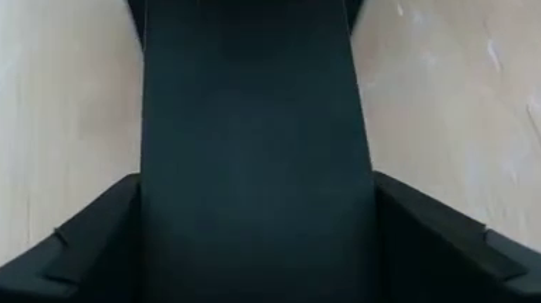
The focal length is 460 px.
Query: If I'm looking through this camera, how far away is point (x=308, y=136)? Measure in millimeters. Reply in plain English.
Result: From the lens, point (x=308, y=136) is about 101 millimeters away.
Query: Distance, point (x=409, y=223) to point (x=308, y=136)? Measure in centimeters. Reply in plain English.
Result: Measured in 3D, the distance from point (x=409, y=223) to point (x=308, y=136) is 2.8 centimeters.
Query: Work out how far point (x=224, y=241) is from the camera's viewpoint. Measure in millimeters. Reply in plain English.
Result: Along the camera's viewing axis, point (x=224, y=241) is 92 millimeters out.
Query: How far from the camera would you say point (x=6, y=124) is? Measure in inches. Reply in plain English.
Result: The estimated depth of point (x=6, y=124) from the camera is 6.3 inches.
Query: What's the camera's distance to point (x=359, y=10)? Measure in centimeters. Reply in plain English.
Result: Point (x=359, y=10) lies at roughly 14.9 centimeters from the camera.
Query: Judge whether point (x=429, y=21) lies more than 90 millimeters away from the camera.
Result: yes
